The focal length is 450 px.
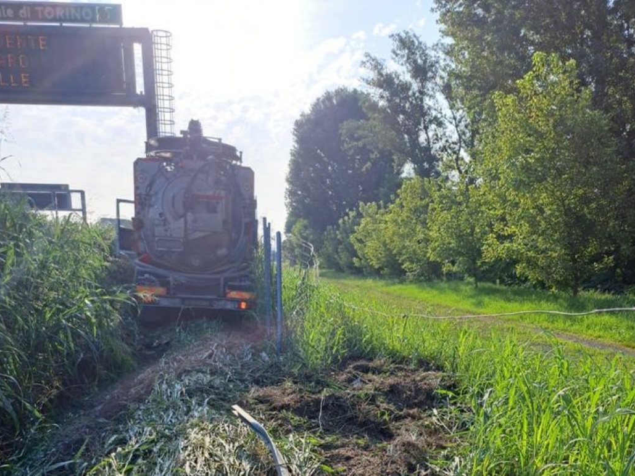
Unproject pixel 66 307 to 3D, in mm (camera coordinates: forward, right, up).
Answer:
(3545, -1964, -544)

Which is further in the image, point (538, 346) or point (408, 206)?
point (408, 206)

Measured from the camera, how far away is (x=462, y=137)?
25622 mm

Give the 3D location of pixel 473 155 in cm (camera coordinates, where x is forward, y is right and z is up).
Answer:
(1649, 571, 301)

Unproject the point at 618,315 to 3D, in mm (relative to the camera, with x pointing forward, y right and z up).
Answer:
(7142, 4760, -1226)

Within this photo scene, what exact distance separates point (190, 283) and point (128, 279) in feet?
3.43

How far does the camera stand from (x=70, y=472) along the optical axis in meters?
2.40

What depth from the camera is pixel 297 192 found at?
3660cm

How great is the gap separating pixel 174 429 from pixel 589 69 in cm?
1370

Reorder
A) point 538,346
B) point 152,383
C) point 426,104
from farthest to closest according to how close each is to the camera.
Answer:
point 426,104 > point 538,346 > point 152,383

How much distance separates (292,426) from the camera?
277 cm

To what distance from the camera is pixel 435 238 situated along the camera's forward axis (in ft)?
47.7

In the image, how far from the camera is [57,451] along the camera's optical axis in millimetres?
2568

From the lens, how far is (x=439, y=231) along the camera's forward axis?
46.6 feet

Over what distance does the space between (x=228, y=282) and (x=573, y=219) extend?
727 cm

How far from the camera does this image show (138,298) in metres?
5.87

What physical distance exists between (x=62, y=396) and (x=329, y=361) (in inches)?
80.5

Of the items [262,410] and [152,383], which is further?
[152,383]

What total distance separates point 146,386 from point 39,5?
8.77 m

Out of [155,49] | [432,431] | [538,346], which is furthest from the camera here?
[155,49]

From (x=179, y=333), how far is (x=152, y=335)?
0.46 metres

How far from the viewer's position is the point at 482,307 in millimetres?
9977
